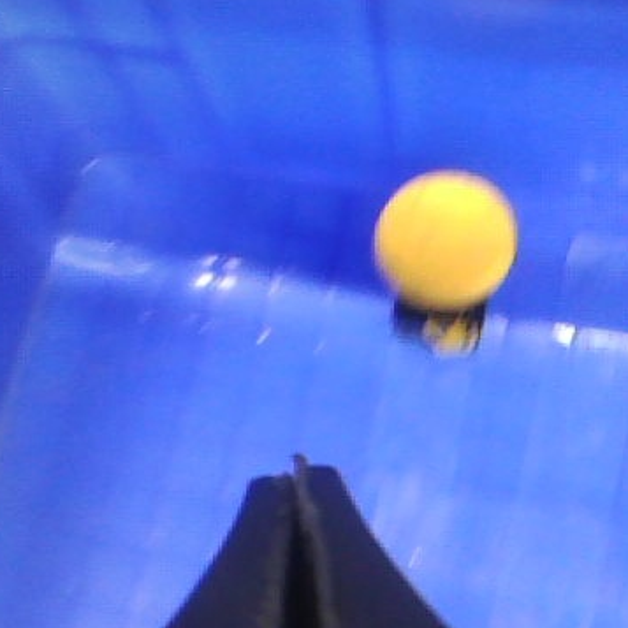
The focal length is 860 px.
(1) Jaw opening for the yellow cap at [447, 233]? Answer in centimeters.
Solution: 3.8 cm.
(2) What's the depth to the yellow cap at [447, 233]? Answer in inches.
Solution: 9.5 in.
